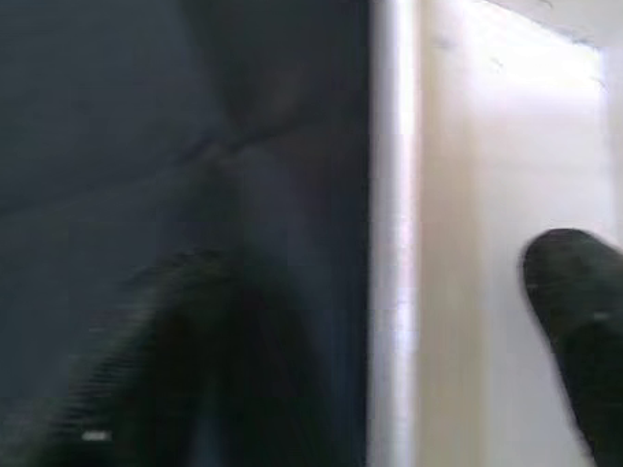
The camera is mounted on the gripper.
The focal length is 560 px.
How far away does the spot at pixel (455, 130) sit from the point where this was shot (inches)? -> 5.0 inches
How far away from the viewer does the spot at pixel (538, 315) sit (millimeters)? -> 95 millimeters
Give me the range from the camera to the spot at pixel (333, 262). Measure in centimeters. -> 11.2 centimeters
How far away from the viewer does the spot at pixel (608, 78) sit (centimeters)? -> 13.1 centimeters
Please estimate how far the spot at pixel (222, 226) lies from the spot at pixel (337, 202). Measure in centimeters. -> 2.4 centimeters
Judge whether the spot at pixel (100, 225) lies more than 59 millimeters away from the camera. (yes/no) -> yes
